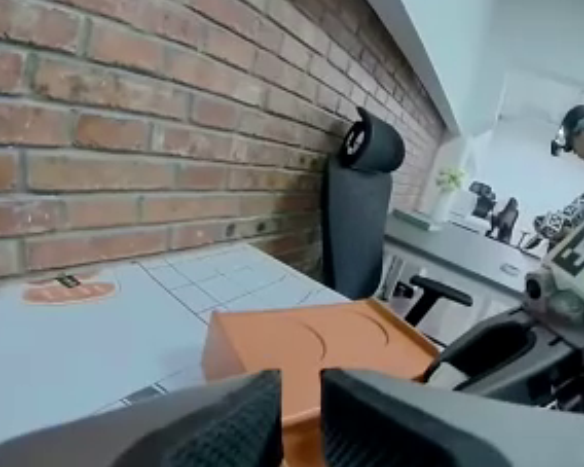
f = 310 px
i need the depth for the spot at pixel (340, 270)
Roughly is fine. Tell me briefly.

Roughly 84 centimetres.

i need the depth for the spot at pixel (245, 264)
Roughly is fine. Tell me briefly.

Roughly 64 centimetres.

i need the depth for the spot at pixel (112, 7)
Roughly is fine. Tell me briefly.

Roughly 32 centimetres.

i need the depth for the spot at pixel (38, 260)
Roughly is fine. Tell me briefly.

Roughly 37 centimetres.

